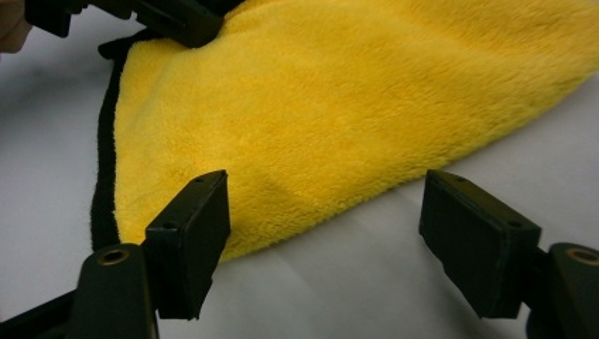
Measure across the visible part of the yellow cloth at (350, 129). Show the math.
Physical size ≈ 18.3 cm
Endpoints: (115, 129), (513, 129)
Size in the image = 513 − 115 = 398 px
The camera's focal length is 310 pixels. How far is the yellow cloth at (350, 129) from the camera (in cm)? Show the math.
Depth = focal length × physical size / size in the image = 310 × 18.3 / 398 = 14.3 cm
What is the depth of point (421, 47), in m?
0.124
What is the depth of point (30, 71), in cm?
21.9
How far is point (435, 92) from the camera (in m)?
0.121
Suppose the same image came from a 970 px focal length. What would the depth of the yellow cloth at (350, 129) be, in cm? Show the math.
Depth = focal length × physical size / size in the image = 970 × 18.3 / 398 = 44.6 cm
